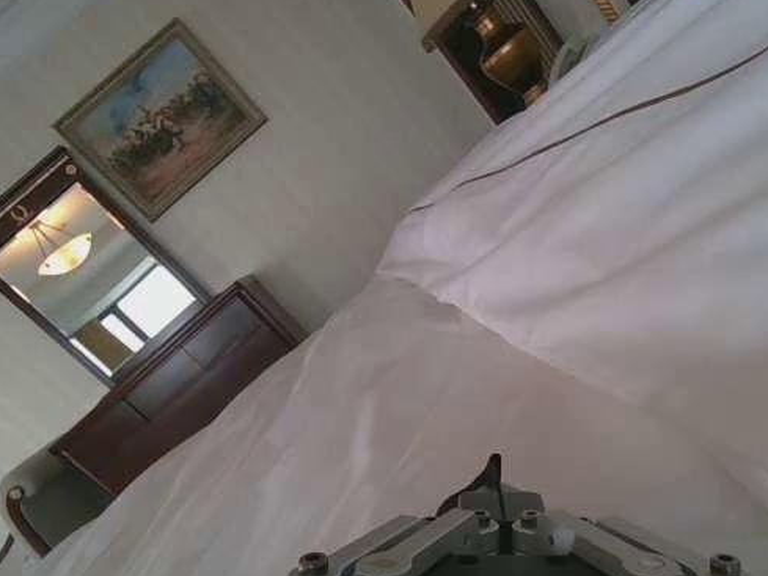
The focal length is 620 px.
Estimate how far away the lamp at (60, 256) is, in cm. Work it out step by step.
True size: about 22.8 cm
Opposite edges: (60, 226), (60, 273)
Size in the image = 273 - 226 = 47 px
Depth = focal length * true size / size in the image = 620 * 22.8 / 47 = 300.8 cm
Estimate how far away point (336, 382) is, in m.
0.701
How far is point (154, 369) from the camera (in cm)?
277.1
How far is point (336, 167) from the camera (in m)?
3.221
